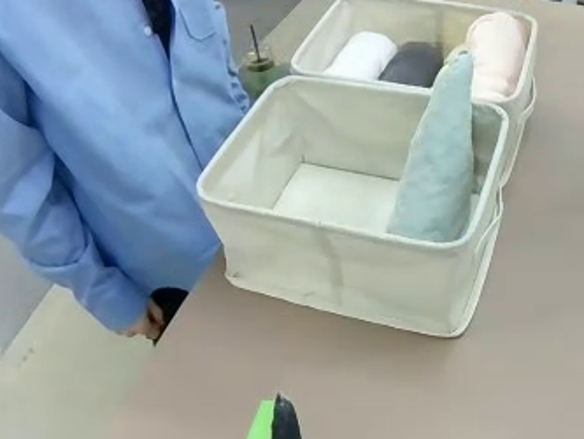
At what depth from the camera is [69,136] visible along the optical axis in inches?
28.41

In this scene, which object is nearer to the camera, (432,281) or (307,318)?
(432,281)

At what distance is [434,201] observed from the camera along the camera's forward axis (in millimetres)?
629

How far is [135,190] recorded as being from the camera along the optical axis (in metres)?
0.790

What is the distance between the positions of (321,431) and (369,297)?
0.140m

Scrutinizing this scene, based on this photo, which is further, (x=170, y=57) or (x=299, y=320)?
(x=170, y=57)

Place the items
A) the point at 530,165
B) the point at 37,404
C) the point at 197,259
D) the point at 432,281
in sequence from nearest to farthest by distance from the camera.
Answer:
the point at 432,281 → the point at 530,165 → the point at 197,259 → the point at 37,404

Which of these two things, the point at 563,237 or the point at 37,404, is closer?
the point at 563,237

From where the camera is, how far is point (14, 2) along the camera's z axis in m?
0.617

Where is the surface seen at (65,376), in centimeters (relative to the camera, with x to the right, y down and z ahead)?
(-66.8, 44.7, 173.9)

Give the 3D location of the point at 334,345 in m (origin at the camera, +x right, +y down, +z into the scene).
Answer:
(0.042, 0.129, 0.643)

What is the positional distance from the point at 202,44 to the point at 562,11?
65.9 centimetres

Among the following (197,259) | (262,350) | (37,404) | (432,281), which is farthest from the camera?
(37,404)

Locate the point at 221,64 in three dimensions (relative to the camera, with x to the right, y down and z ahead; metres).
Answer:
(-0.109, -0.231, 0.932)

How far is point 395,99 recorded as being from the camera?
704 mm

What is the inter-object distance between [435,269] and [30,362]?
1.589m

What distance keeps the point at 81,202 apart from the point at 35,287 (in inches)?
52.61

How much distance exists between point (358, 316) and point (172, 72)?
40.9 centimetres

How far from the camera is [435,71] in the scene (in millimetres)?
834

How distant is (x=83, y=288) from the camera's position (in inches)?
34.54

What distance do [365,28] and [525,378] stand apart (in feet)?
1.856

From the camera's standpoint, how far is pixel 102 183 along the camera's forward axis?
0.780 meters

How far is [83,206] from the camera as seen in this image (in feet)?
2.734
